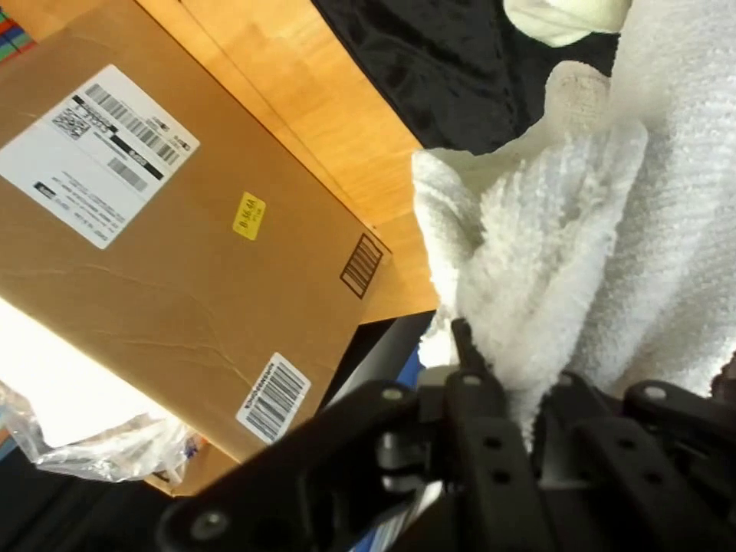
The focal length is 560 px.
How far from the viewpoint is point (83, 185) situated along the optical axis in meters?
0.470

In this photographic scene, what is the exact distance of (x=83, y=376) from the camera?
0.533 meters

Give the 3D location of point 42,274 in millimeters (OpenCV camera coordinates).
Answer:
(-244, -1, 430)

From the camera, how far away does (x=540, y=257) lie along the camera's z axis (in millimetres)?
142

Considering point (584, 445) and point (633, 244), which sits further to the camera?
point (633, 244)

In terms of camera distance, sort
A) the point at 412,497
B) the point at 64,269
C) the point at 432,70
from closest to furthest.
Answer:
the point at 412,497 < the point at 64,269 < the point at 432,70

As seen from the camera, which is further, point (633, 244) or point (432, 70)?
point (432, 70)

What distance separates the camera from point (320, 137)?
1.981 feet

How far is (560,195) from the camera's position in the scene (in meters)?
0.144

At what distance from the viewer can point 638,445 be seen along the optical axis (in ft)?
0.311

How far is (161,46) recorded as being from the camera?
56.6cm

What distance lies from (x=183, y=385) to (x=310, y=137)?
291mm

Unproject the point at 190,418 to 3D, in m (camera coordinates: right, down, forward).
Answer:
(-0.146, 0.117, 0.468)

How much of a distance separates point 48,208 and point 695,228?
1.490 feet

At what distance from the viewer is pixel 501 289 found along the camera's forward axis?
0.481 feet

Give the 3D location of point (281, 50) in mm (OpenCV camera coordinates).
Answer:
(-82, -216, 542)

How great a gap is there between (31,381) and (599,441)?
0.600 meters

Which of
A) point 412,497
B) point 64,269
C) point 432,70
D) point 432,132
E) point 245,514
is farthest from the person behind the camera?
point 432,132

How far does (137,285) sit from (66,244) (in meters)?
0.061

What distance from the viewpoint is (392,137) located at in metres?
0.566

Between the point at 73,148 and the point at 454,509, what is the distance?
0.485 meters

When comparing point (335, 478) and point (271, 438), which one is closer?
point (335, 478)
